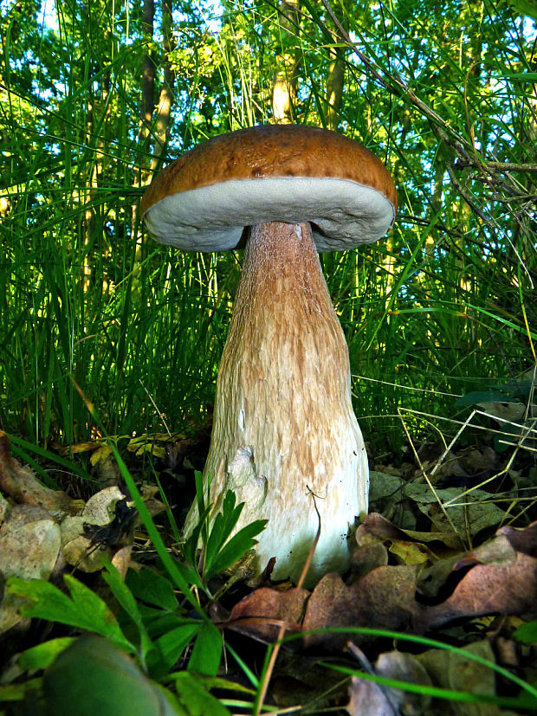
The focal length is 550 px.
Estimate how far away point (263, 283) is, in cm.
31.3
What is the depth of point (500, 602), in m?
0.178
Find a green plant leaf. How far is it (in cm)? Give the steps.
Position in the image: (67, 607)
Endpoints: (7, 581), (135, 648)
Size in the image = sqrt((135 - 7)^2 + (648 - 581)^2) = 144 px
Actual size ≈ 4.2 cm
Depth = focal length * actual size / size in the image = 550 * 4.2 / 144 = 16.0 cm
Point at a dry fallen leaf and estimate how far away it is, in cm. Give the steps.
Position in the image: (361, 604)
Endpoints: (302, 623), (415, 588)
Size in the image = sqrt((415 - 302)^2 + (623 - 588)^2) = 118 px
Actual size ≈ 4.0 cm
Depth = focal length * actual size / size in the image = 550 * 4.0 / 118 = 18.6 cm
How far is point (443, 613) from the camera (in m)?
0.180
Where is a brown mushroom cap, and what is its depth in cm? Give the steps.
Position in the image: (271, 189)
Endpoints: (143, 197), (392, 183)
Size in the image = sqrt((392 - 143)^2 + (197 - 183)^2) = 249 px
Actual size ≈ 11.8 cm
Depth = focal length * actual size / size in the image = 550 * 11.8 / 249 = 26.1 cm
